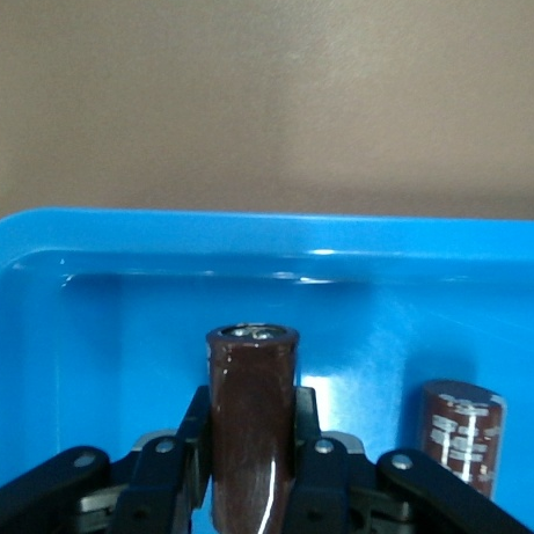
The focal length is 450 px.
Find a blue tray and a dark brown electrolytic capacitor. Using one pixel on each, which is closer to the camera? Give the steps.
Blue tray: pixel (79, 313), depth ≈ 17.2 cm
Dark brown electrolytic capacitor: pixel (251, 355), depth ≈ 13.2 cm
Compare the depths: 13.2 < 17.2
Closer: dark brown electrolytic capacitor
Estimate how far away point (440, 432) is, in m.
0.157
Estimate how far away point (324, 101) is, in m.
0.175
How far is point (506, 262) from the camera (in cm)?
15.1
